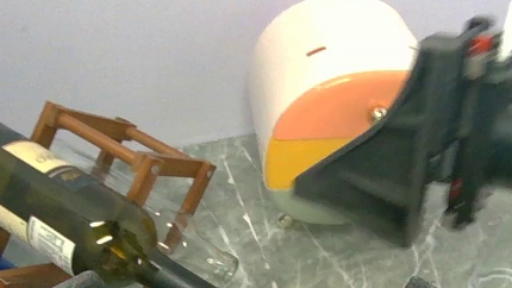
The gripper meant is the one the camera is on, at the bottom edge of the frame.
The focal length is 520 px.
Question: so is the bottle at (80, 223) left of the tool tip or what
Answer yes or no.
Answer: Yes.

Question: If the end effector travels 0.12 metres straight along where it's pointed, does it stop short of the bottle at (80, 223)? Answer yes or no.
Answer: Yes.

